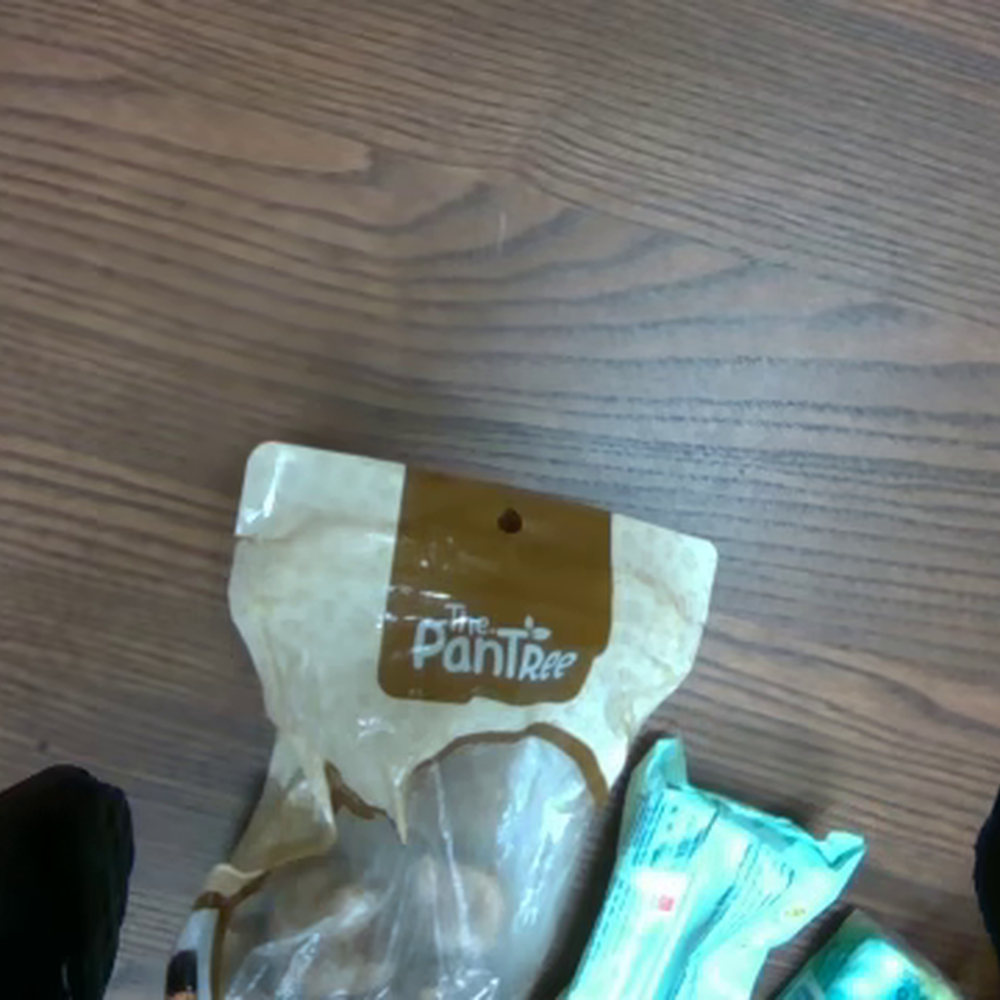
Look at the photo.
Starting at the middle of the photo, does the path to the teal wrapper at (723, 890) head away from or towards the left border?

away from

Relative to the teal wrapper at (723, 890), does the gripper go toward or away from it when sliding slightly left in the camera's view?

away from

